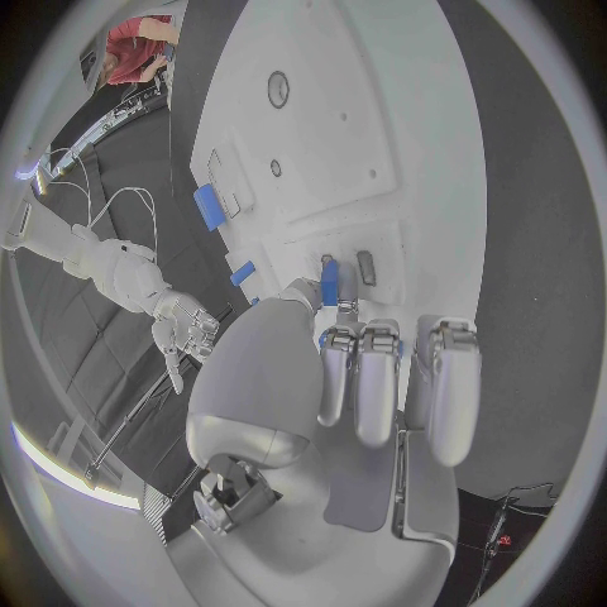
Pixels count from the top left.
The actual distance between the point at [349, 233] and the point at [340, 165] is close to 37 mm.
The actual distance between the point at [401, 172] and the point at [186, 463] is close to 1491 mm.
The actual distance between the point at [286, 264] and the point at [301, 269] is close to 40 mm.
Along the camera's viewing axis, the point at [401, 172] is 75 mm out.
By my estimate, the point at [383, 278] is 113 mm from the camera.
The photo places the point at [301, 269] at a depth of 172 mm.
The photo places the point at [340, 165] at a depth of 90 mm.
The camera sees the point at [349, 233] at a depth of 113 mm.
